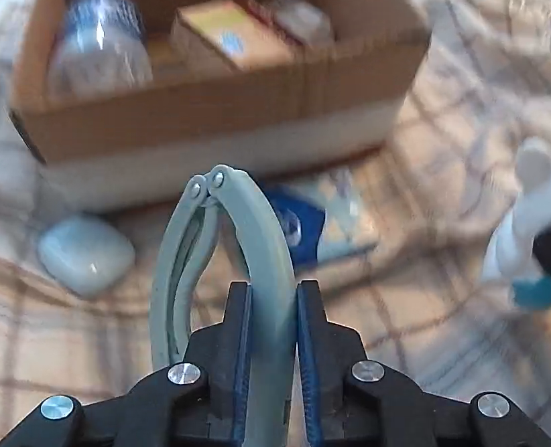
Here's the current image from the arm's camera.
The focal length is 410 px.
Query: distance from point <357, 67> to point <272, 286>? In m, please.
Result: 0.129
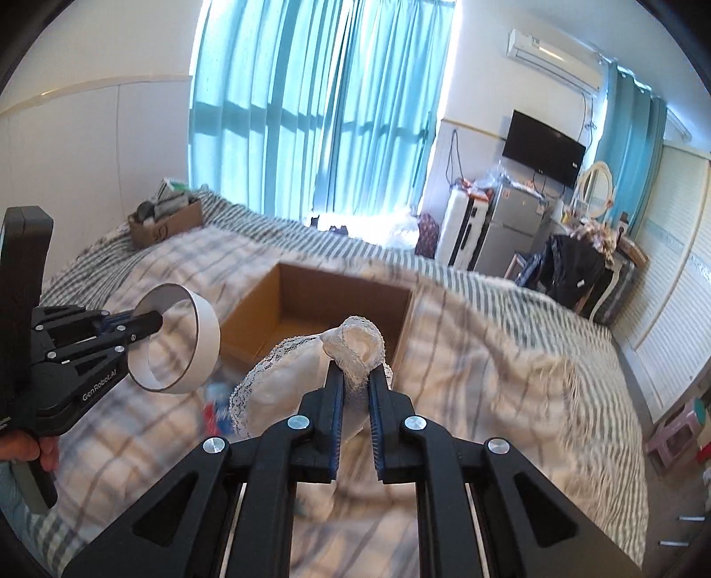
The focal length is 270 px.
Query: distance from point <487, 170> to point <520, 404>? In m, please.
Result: 2.131
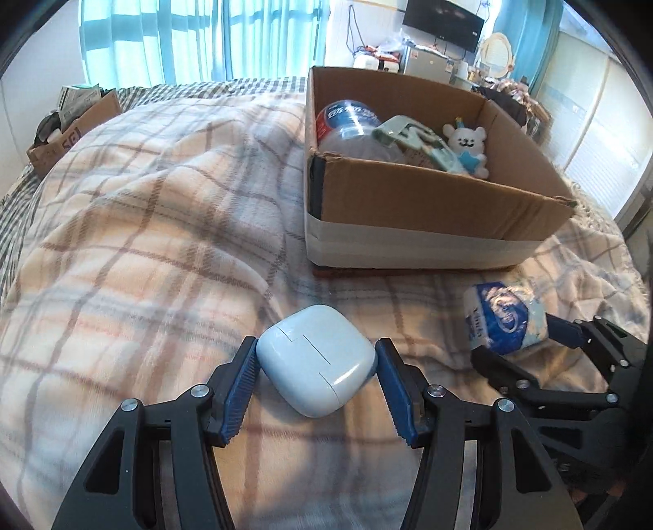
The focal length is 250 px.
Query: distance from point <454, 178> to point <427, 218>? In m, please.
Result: 0.031
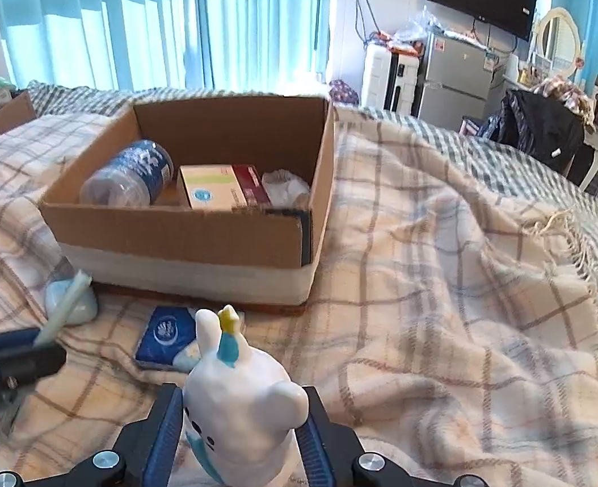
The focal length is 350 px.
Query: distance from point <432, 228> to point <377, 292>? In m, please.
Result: 0.121
